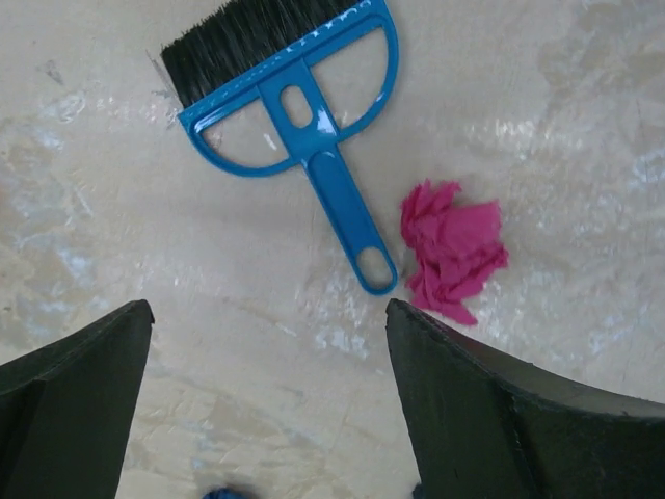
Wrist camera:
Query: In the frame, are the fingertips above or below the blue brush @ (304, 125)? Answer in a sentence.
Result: In the frame, the fingertips are below the blue brush @ (304, 125).
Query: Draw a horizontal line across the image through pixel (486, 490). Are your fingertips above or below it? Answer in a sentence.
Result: In the image, the fingertips are above pixel (486, 490).
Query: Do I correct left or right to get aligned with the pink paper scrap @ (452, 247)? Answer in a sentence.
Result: Relative to the gripper, the pink paper scrap @ (452, 247) is on the right.
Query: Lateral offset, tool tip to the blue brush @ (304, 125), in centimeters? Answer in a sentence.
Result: With respect to the gripper tips, the lateral displacement of the blue brush @ (304, 125) is 1.9 cm to the right.
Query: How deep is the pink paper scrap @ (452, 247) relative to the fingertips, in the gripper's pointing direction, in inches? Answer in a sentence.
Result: The forward offset of the pink paper scrap @ (452, 247) from the gripper's fingertips along the tool axis is 1.9 in.
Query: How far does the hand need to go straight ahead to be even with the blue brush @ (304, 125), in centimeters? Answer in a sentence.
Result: Projected onto the approach axis, the distance from the fingertips to the blue brush @ (304, 125) comes to 11.1 cm.
